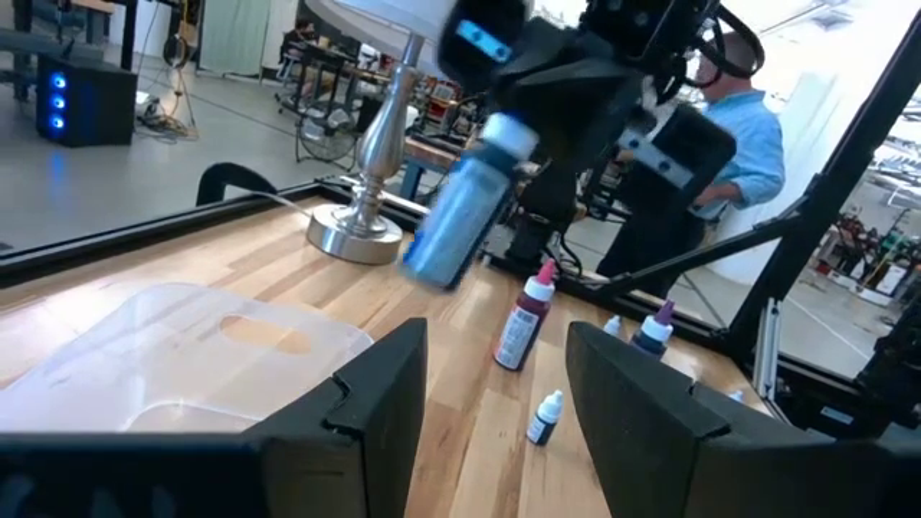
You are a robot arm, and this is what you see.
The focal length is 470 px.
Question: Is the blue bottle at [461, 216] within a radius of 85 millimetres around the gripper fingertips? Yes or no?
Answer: No

